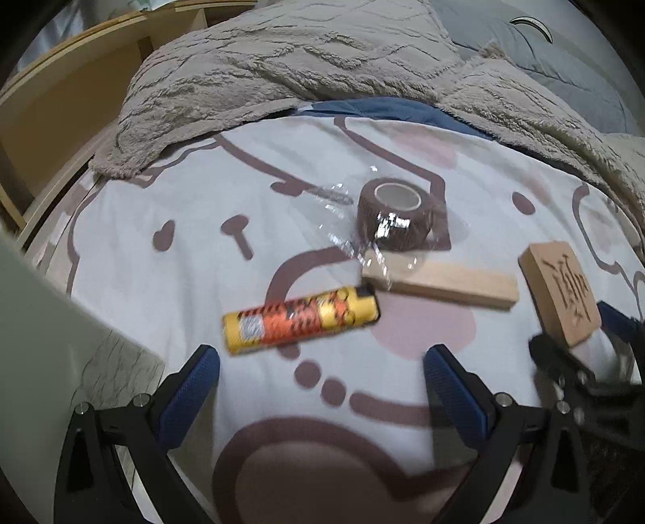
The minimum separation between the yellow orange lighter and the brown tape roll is 2.5 centimeters.
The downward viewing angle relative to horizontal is 56 deg.
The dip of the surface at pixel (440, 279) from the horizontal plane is 6 deg.
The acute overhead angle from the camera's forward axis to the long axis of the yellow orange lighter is 78 deg.
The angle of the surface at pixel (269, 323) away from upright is 81 deg.
